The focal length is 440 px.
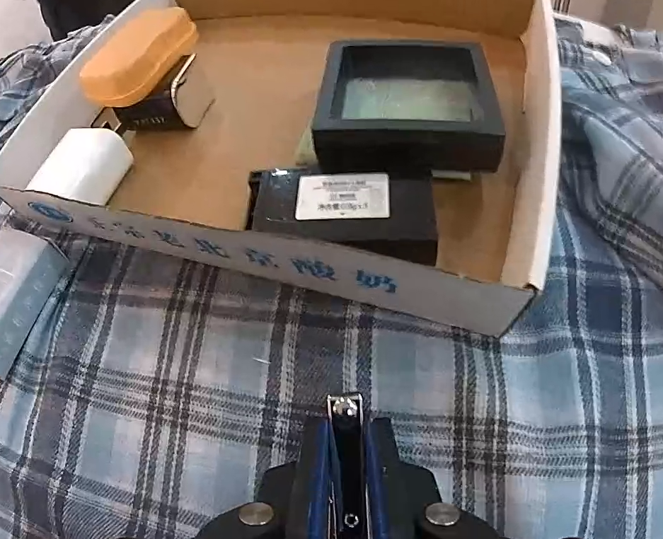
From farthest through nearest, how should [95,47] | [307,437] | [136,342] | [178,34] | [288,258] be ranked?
[95,47]
[178,34]
[136,342]
[288,258]
[307,437]

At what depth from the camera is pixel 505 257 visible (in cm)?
14.8

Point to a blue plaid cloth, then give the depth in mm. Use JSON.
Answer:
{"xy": [627, 412], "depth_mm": 116}

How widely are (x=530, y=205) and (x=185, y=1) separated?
265mm

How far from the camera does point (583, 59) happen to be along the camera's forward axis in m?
0.196

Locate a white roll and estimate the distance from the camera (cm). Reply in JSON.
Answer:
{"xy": [83, 163], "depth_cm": 16.9}

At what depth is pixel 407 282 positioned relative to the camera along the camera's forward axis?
0.120 metres

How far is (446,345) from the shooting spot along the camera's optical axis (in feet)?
0.437

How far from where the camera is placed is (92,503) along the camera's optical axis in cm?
11.8

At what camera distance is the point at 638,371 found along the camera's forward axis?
12.3 centimetres

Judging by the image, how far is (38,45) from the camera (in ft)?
0.986

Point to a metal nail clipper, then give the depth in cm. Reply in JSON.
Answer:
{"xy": [347, 474], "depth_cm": 10.2}

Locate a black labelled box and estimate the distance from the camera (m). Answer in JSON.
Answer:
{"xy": [344, 206], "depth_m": 0.146}

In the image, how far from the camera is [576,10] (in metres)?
1.147

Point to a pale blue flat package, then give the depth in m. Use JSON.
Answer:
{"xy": [3, 298], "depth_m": 0.147}

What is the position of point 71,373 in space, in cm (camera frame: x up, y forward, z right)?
(-3.8, 14.5, -10.2)

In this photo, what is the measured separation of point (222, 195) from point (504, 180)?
11.7cm

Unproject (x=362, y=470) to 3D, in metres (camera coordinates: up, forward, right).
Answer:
(-0.050, 0.101, 0.008)

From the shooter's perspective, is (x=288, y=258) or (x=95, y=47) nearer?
(x=288, y=258)

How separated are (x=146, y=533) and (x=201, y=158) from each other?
0.517 feet

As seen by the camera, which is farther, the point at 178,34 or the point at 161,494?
the point at 178,34

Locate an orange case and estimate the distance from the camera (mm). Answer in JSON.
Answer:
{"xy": [138, 54], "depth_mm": 169}

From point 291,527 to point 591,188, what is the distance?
16.2 centimetres
